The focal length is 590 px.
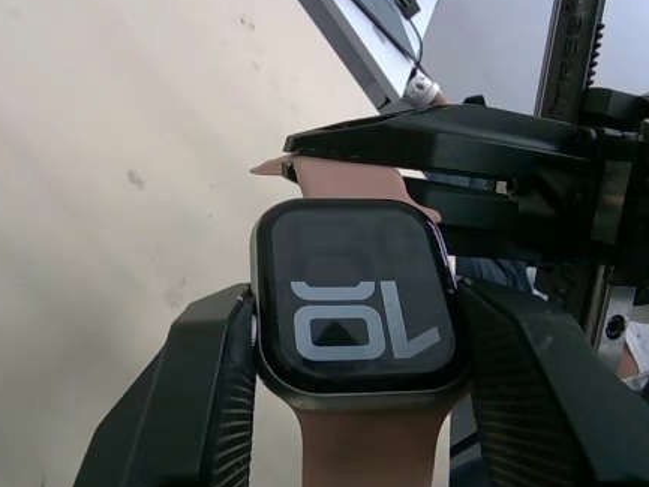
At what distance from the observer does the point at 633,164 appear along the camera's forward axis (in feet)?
0.41

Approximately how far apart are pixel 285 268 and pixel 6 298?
118 mm

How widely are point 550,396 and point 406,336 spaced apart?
0.03 meters

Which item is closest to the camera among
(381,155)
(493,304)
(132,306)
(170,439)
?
(170,439)

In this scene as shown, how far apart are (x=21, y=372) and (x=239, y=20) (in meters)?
0.31

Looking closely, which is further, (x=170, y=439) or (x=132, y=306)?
(x=132, y=306)

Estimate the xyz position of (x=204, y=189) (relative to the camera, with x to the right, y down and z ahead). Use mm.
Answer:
(-57, -26, 282)

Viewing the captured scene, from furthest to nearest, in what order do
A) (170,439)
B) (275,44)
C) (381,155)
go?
(275,44) > (381,155) > (170,439)

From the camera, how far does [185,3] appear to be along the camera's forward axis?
36.1cm

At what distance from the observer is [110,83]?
266mm

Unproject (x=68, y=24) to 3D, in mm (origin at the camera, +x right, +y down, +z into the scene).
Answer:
(-116, -99, 263)

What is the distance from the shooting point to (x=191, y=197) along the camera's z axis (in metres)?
0.27

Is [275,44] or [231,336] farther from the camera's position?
[275,44]

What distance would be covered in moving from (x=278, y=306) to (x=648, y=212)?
8.6cm

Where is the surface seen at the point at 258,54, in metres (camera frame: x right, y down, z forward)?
(-0.046, -0.131, 0.409)

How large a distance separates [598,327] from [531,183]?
3.7cm

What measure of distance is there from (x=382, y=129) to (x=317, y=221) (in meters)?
0.03

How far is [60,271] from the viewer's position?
196 millimetres

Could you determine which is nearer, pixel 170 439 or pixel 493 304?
pixel 170 439

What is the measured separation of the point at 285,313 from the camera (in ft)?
0.31

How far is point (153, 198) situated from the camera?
0.824 ft

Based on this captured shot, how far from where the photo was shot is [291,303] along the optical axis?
0.10m

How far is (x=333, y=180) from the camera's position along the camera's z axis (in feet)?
0.39
